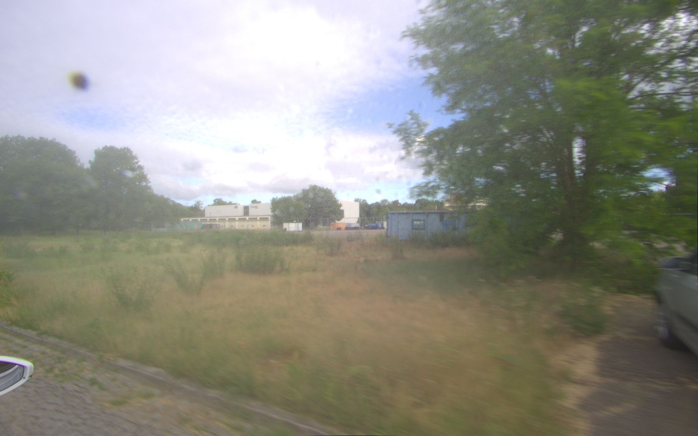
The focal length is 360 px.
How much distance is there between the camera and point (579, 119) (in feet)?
15.0

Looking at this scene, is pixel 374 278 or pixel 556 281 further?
pixel 374 278

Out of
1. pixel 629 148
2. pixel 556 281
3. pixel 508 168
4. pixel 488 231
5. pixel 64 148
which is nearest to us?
pixel 629 148

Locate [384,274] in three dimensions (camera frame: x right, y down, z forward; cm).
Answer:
(87, 118, 887)

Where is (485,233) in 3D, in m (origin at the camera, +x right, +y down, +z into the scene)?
(2.17, 0.13, 5.69)

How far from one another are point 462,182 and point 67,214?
58.7m

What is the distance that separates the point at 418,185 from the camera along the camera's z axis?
719cm

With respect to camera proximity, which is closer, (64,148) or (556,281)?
(556,281)

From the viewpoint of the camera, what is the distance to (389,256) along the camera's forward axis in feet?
42.6

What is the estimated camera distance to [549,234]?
24.2 ft

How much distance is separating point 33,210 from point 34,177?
8.21 metres

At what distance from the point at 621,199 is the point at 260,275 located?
26.9ft

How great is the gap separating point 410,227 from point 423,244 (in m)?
2.22

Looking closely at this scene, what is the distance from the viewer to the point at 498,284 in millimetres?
6819

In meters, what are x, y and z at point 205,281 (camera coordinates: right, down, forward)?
(-3.27, 1.25, 8.13)

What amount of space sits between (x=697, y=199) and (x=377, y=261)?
27.0 ft

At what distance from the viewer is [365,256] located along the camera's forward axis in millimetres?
13773

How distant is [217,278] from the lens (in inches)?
362

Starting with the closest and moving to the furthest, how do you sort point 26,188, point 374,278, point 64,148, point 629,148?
point 629,148 < point 374,278 < point 26,188 < point 64,148

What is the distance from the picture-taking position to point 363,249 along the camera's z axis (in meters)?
16.0

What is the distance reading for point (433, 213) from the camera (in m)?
17.3

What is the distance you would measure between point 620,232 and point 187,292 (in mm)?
7745
